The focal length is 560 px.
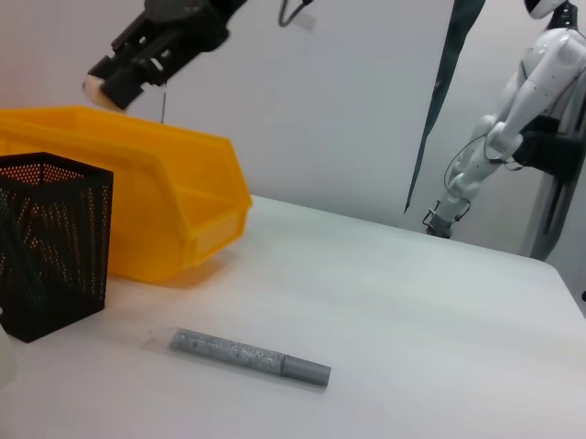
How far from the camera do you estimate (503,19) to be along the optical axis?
7.384 feet

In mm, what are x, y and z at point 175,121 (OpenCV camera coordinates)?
(-176, -159, 883)

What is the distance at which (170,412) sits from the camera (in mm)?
329

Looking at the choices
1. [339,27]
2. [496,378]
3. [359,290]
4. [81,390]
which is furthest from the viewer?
[339,27]

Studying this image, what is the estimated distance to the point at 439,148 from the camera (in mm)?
2430

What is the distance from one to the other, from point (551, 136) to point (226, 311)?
172.5 centimetres

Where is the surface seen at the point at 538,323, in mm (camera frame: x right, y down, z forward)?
(247, 100, 552)

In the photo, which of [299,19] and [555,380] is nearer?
[555,380]

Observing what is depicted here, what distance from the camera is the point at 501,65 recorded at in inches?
90.40

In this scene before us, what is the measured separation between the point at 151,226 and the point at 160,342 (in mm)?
106

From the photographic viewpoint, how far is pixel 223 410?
0.340 m

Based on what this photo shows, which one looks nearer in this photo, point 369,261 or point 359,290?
point 359,290

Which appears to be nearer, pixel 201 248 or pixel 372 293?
pixel 201 248

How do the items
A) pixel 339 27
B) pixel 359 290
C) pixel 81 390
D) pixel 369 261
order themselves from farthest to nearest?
pixel 339 27 → pixel 369 261 → pixel 359 290 → pixel 81 390

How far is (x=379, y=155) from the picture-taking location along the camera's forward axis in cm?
85.6

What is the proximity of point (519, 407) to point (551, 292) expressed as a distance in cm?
28.8

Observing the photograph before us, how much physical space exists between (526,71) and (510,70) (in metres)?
0.452

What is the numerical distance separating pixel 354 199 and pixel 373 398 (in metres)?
0.526

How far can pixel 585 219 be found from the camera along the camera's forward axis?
192.7 centimetres

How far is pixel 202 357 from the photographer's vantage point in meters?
0.391

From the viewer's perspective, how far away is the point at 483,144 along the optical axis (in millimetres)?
1882

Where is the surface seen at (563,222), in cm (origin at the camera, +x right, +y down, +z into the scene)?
(95.5, 0.3, 194.5)

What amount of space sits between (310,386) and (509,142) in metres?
1.637
